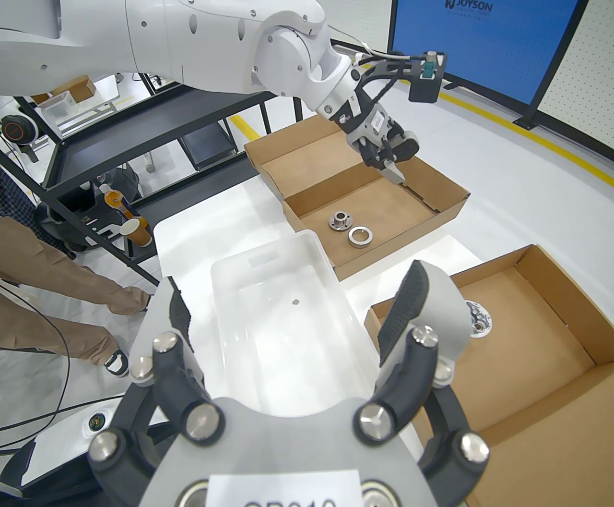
The point at 446,360 appears at a camera distance of 8 cm.
In terms of distance to the camera, between the point at 182,409 and the point at 505,174 the larger belongs to the point at 505,174.
The distance between the camera and the point at 304,282 comes out to 46 cm.
In camera coordinates, the point at 407,72 has a depth of 28 cm.
